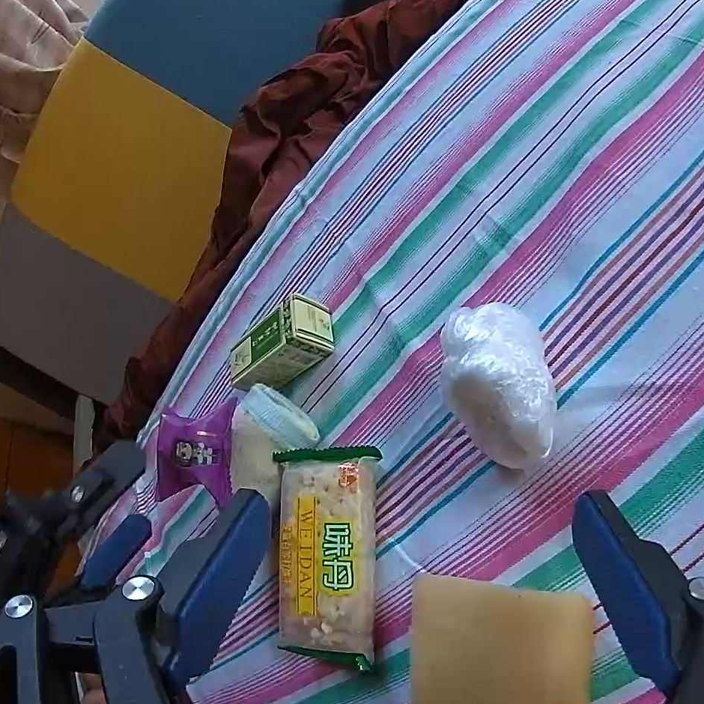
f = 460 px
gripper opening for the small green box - 4.0 cm
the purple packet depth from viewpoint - 21.2 cm
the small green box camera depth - 24.8 cm
